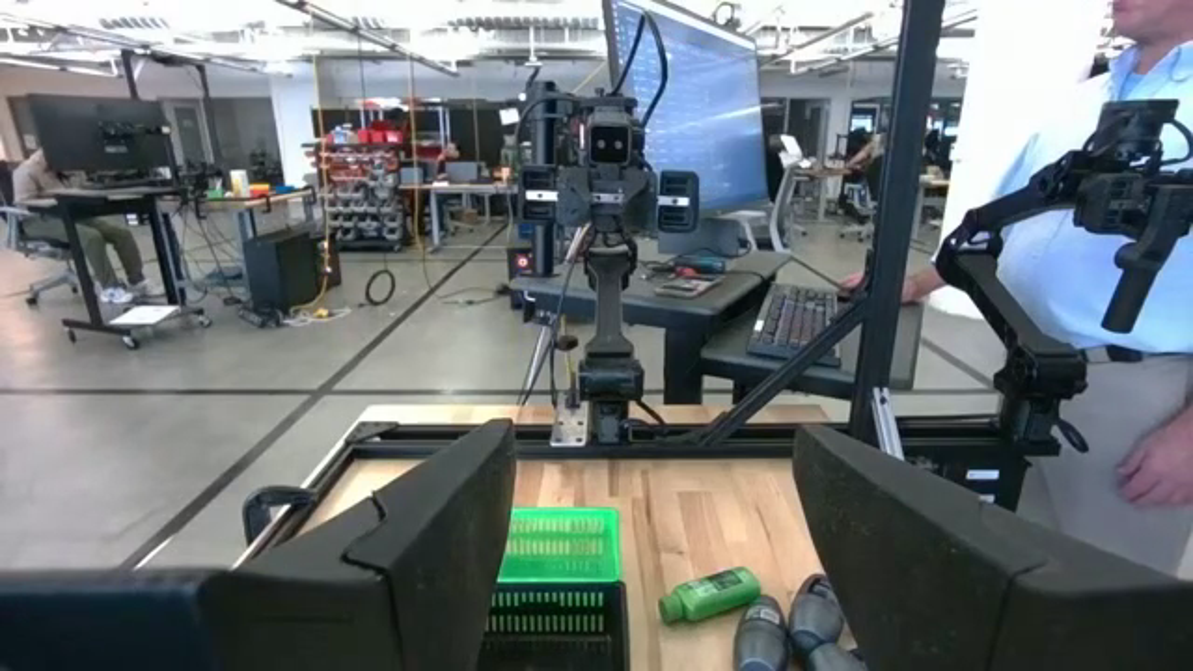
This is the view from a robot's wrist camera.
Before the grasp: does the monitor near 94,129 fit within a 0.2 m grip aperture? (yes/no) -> No
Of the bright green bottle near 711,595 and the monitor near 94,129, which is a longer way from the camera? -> The monitor
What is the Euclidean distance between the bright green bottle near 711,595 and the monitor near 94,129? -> 4.371 m
